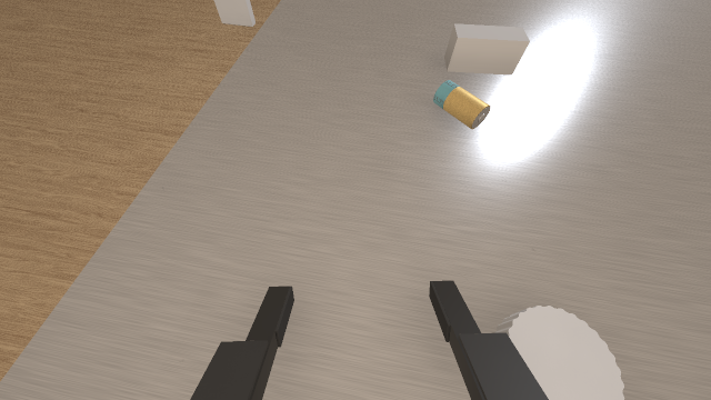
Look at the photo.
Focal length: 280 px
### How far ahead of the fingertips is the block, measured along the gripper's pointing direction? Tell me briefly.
Something like 0.198 m.

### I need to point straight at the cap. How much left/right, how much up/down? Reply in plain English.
0.111 m to the right and 0.014 m down in the gripper frame.

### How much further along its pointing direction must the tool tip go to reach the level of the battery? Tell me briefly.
0.133 m more.

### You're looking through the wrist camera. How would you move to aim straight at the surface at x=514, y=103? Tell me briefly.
0.170 m to the right and 0.109 m up.

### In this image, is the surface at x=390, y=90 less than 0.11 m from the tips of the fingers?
nope

